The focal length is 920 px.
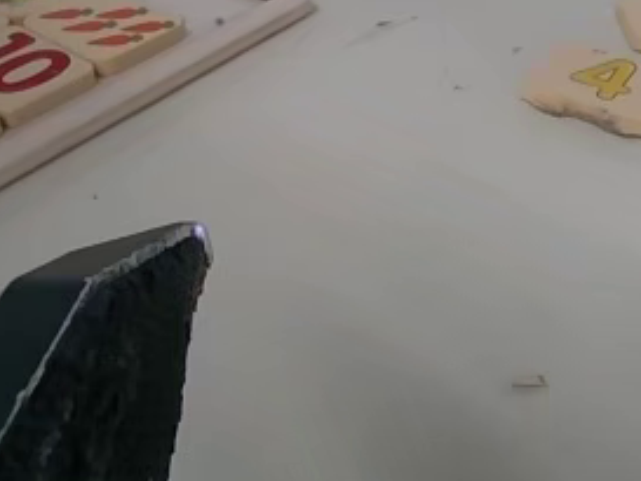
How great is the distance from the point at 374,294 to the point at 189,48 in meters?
0.097

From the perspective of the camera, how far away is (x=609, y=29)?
24.8cm

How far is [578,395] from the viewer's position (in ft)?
0.518

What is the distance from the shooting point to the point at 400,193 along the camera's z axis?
0.656ft

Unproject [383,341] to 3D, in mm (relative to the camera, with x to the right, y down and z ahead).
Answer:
(12, 18, 169)

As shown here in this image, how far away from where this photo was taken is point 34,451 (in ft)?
0.217

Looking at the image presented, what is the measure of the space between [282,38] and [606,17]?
0.304 feet

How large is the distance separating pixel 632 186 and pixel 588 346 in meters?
0.050

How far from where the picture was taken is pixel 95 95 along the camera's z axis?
225mm

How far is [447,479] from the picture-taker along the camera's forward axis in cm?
14.8

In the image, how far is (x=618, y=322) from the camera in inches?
6.65

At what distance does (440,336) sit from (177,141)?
3.29 inches

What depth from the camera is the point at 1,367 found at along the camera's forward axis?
0.069 metres

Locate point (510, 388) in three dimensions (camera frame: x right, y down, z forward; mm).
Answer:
(34, 26, 160)

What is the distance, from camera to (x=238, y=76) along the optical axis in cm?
23.6

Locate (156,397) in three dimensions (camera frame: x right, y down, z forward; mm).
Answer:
(-15, 15, 89)
